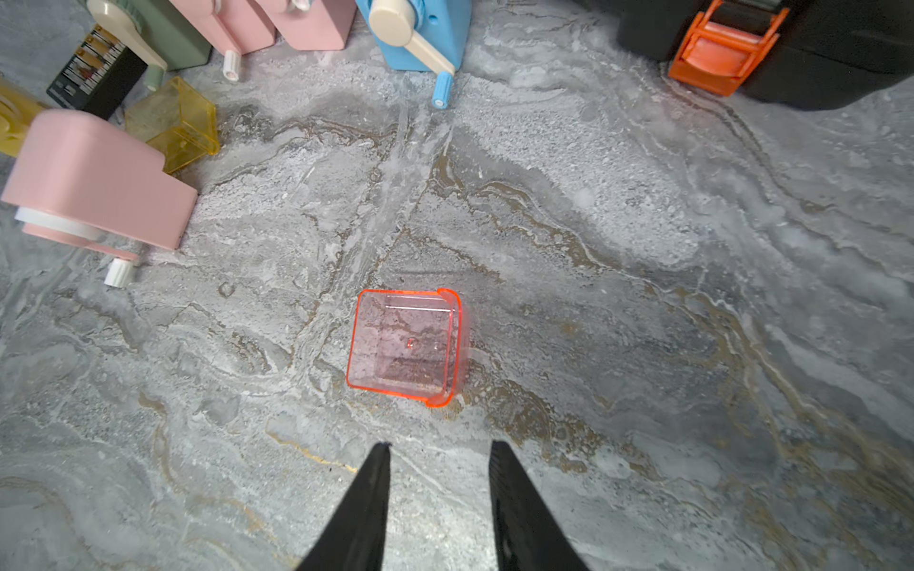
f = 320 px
Forward gap along the approach axis between gripper tips and the pink sharpener at (90, 185)? Give it in cm.
Answer: 13.5 centimetres
Left of the end effector or right of it, where's the pink sharpener at (90, 185)?
Answer: left
